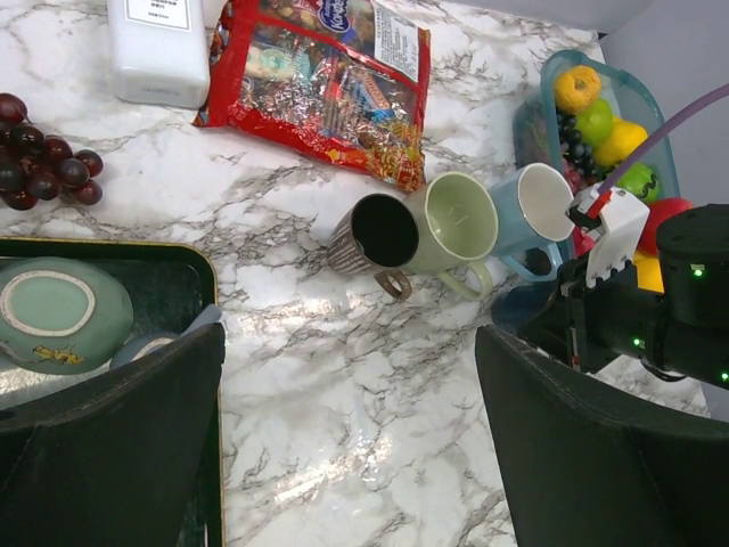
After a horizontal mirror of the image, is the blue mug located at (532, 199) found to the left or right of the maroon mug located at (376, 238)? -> left
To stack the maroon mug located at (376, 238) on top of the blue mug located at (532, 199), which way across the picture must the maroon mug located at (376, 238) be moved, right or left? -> right
